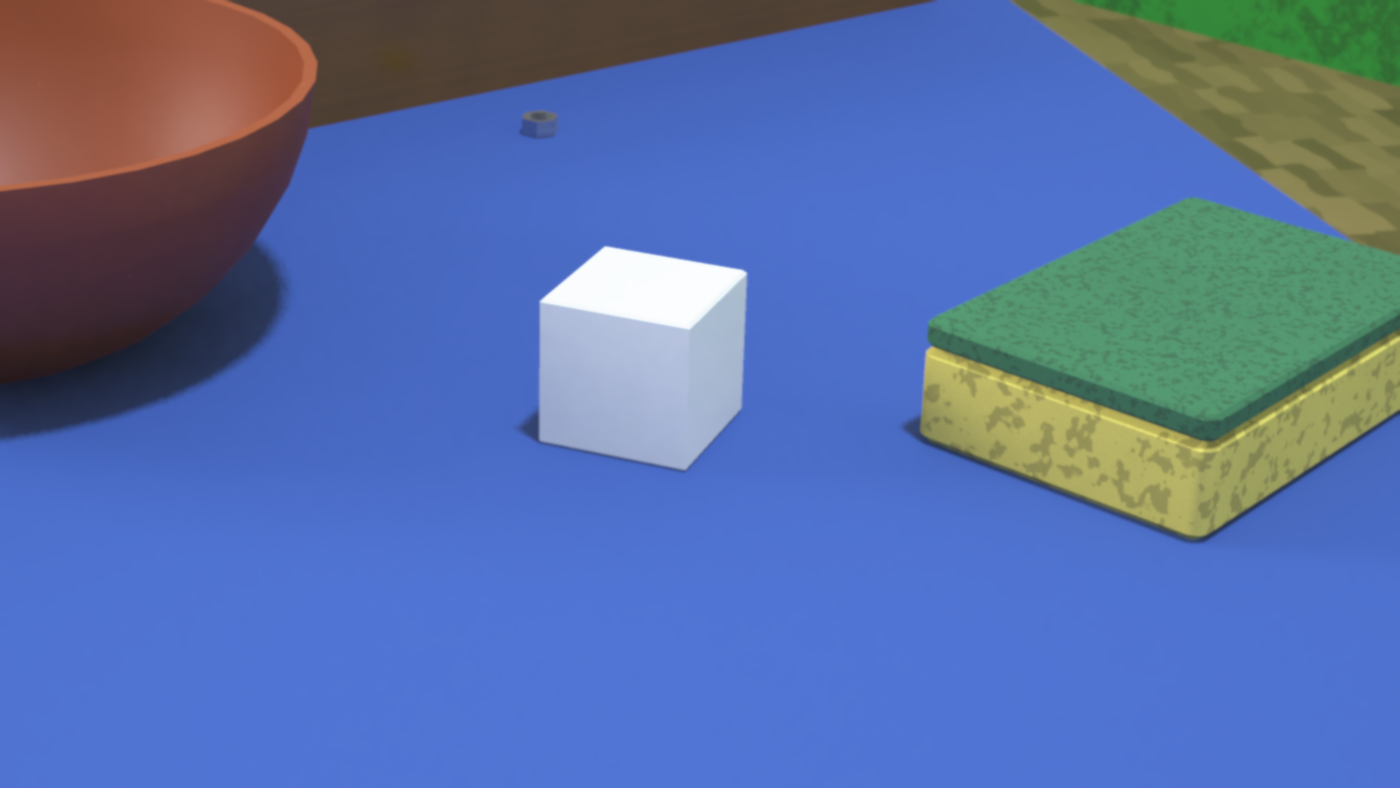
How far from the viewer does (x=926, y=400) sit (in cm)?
56.3

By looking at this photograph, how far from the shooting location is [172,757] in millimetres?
444

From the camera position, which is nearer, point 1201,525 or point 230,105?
point 1201,525

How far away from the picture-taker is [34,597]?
1.618ft

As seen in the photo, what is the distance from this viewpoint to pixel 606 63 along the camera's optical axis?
2.649 feet

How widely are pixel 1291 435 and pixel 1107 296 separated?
0.05m

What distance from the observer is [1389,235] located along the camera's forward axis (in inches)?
131.41

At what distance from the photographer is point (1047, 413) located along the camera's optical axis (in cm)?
54.2

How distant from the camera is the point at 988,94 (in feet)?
2.61

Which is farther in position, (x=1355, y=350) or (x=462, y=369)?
(x=462, y=369)

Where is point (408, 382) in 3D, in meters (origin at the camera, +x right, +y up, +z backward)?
(-0.067, 0.003, -0.588)

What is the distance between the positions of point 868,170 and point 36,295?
0.891 feet

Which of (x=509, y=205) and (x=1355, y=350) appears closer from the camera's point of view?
(x=1355, y=350)

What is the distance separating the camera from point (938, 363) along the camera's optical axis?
0.56 metres

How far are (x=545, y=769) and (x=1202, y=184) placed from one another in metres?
0.35

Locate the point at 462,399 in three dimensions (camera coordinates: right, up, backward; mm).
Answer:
(-54, -1, -581)

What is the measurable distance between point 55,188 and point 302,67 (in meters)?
0.10

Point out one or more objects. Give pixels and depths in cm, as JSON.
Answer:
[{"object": "sponge", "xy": [1172, 364], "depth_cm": 53.9}]
